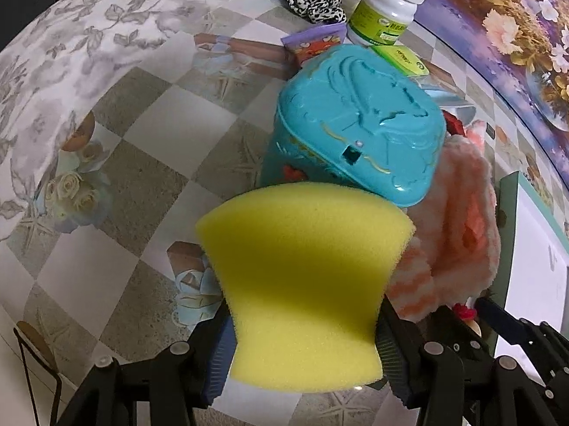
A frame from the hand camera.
Pushing the yellow sponge located at (x=303, y=258) to the white bottle located at (x=385, y=11) moves it, in depth from the camera, farther
The direction the white bottle located at (x=385, y=11) must move sideways to be horizontally centred in the image is left.
the on-screen vertical direction for getting the yellow sponge located at (x=303, y=258) to the white bottle located at (x=385, y=11) is up
